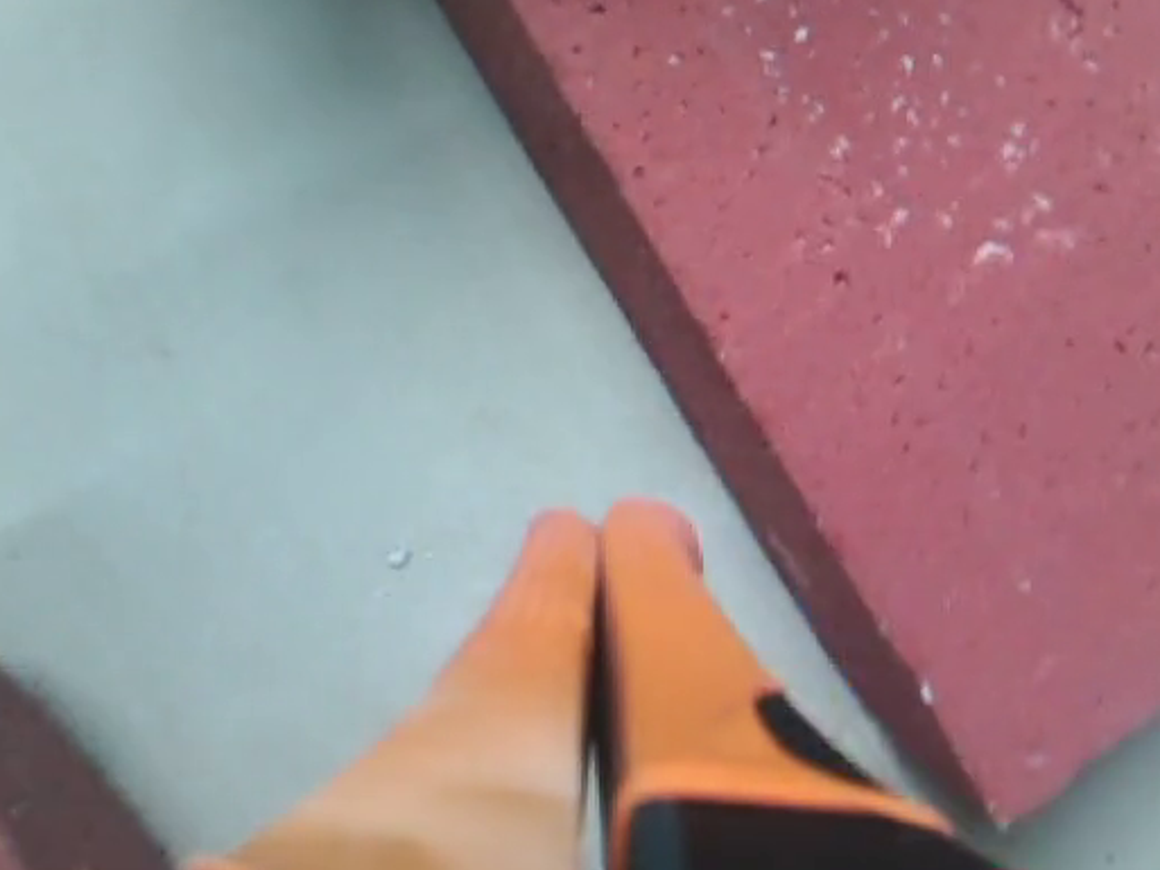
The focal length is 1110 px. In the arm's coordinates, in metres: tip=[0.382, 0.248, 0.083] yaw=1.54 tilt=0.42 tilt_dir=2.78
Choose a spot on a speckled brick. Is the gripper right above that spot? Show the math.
Speckled brick: pixel (921, 134)
Going straight down, the gripper lands at: (526, 480)
Error right in the image ~ 0.061 m
Error up in the image ~ 0.063 m
Image right, in the arm's axes = (cos(yaw), sin(yaw)) = (cos(1.54), sin(1.54)) = (0.031, 1.000)
Image up, in the arm's axes = (-sin(yaw), cos(yaw)) = (-1.000, 0.031)
Move = error right * image right + error up * image up = 0.061 * (0.031, 1.000) + 0.063 * (-1.000, 0.031) = (-0.061, 0.063) m
Goal = tip + move = (0.382, 0.248) + (-0.061, 0.063) = (0.321, 0.311) m
Length of the move = sqrt((-0.061)**2 + 0.063**2) = 0.088 m
Lined up (within 0.02 m)? 0.088 >= 0.02, so no
